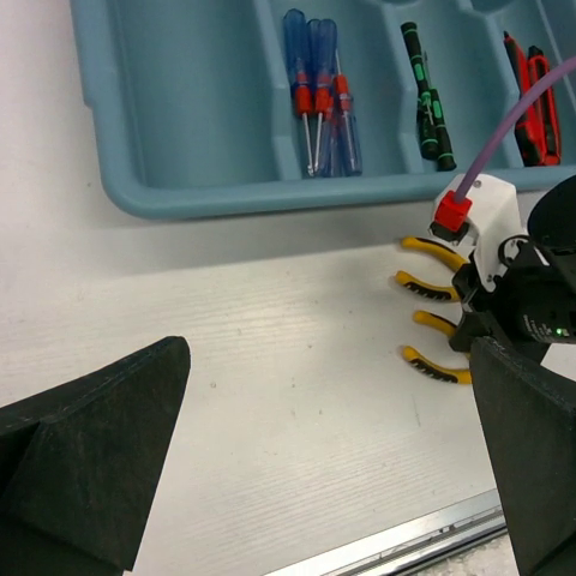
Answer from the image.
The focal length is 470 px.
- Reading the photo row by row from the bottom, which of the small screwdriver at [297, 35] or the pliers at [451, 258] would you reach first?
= the pliers
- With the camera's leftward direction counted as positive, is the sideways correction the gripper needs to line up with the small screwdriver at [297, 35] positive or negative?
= positive
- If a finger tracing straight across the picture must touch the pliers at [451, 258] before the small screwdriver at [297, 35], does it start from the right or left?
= right
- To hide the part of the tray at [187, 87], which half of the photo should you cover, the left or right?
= left
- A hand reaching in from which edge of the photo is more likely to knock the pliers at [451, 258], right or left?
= right
